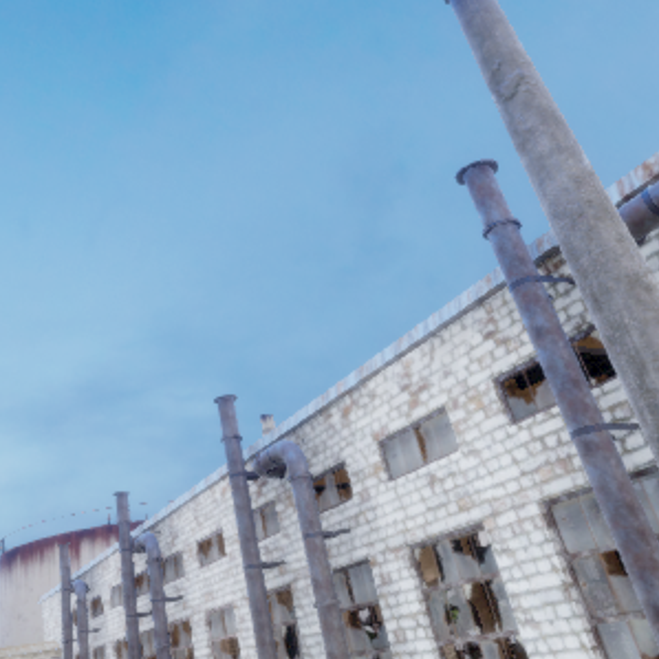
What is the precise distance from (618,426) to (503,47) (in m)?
10.3

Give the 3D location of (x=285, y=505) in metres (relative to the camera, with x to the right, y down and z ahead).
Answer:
(-1.66, 5.45, 23.77)

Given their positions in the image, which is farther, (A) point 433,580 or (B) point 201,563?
(B) point 201,563

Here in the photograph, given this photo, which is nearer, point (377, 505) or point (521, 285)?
point (521, 285)

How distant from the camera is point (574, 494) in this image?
1496 cm

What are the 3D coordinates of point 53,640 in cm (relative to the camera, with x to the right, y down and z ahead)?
(-1990, 2172, 5095)

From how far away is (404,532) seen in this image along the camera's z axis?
18874 mm

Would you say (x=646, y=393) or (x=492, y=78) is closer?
(x=646, y=393)

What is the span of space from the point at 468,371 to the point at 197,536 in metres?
17.2

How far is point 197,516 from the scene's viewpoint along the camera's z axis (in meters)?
29.8

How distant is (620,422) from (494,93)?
35.8ft

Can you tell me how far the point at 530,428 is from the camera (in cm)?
1558

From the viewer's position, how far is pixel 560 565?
15.1 m

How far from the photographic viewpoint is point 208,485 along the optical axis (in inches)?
1114

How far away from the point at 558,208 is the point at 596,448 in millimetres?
9879

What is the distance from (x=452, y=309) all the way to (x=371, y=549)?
7093mm

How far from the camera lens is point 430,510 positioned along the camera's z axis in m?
18.1

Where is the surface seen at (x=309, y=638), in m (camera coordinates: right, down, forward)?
(-0.88, 8.83, 22.53)

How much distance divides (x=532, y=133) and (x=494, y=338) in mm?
12604

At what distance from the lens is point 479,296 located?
53.2 ft

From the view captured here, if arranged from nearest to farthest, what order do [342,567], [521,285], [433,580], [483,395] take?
1. [521,285]
2. [483,395]
3. [433,580]
4. [342,567]

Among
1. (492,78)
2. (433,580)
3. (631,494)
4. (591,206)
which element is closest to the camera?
(591,206)

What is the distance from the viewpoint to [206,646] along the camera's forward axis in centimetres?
2884
